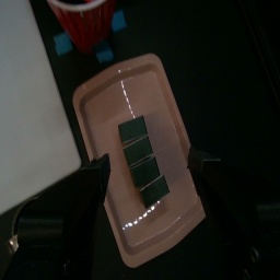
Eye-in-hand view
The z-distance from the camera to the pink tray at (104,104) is 27.9 cm.
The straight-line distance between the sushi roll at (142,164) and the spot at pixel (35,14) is 25.7 cm.
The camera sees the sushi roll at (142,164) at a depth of 23.8 cm.
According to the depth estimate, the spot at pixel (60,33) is 28.3 cm from the camera.
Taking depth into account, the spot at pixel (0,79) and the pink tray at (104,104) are 15.8 cm apart.
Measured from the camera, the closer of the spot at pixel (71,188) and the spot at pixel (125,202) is the spot at pixel (71,188).
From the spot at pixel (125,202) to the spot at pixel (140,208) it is 2.5 cm.
